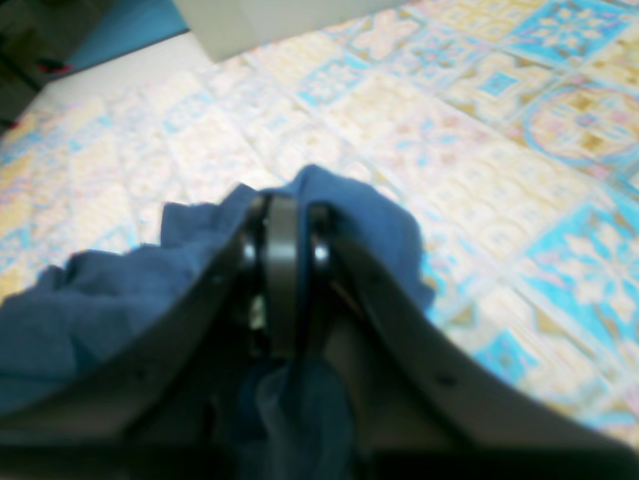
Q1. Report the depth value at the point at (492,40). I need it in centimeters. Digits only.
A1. 40.6

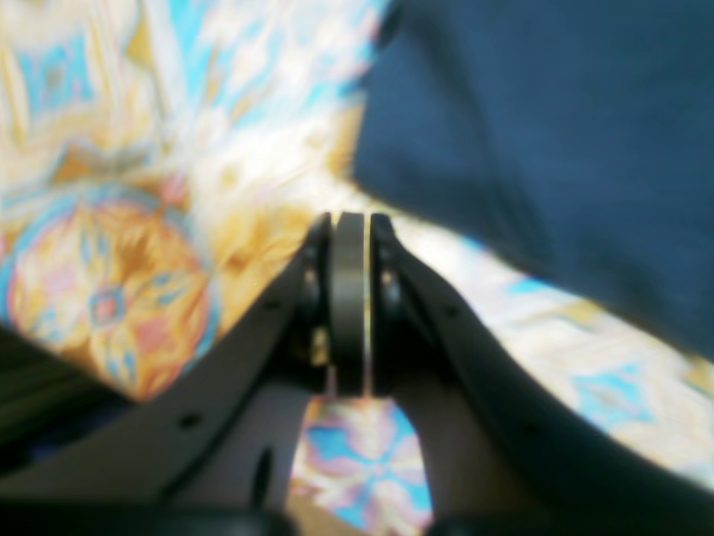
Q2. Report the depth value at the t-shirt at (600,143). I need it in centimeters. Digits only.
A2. 16.2

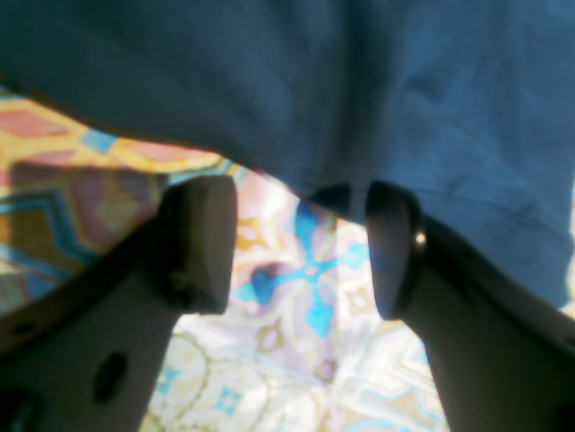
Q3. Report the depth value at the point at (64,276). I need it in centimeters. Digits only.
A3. 10.4

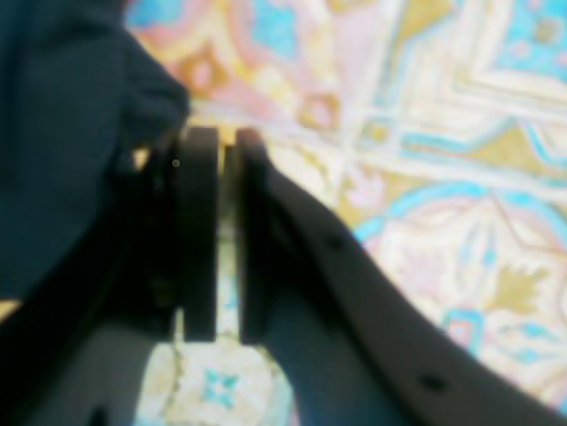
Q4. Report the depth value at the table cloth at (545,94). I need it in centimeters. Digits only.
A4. 15.3

